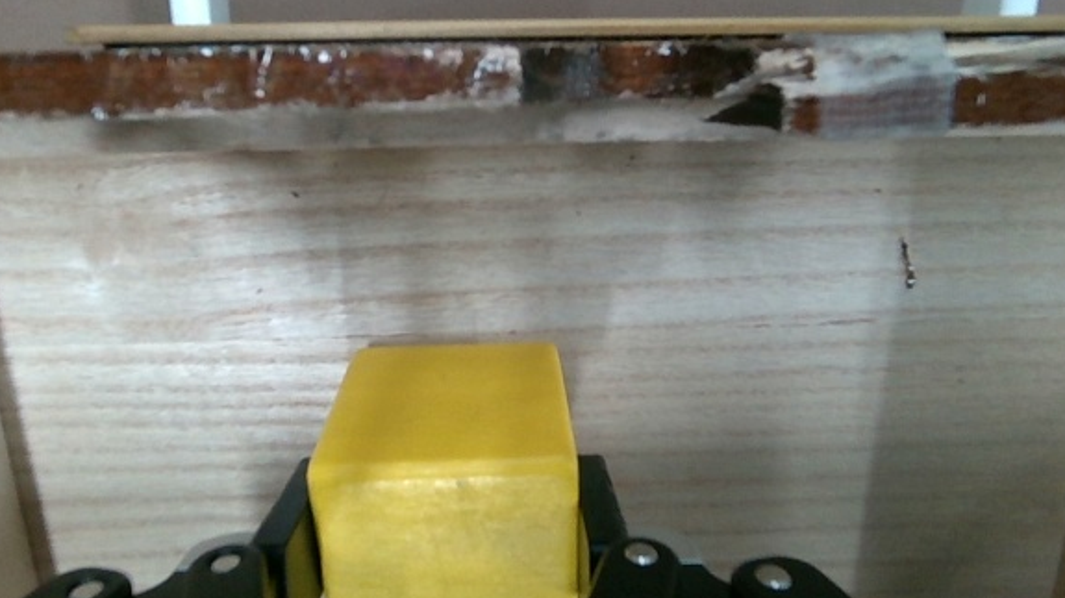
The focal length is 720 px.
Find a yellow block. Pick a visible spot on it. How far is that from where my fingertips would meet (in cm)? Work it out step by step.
Where the fingertips would meet: pixel (452, 489), depth ≈ 16.4 cm
Yellow block: pixel (443, 467), depth ≈ 13.0 cm
Ahead = object depth - fingertip depth = 13.0 - 16.4 = -3.4 cm
Right of the fingertips ≈ 0.1 cm
Down from the fingertips ≈ -1.6 cm
Total distance = √(ahead² + right² + down²) = √((-3.4)² + 0.1² + (-1.6)²) = 3.8 cm
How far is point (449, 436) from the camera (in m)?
0.138
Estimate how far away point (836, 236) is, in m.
0.180
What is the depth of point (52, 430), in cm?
18.3
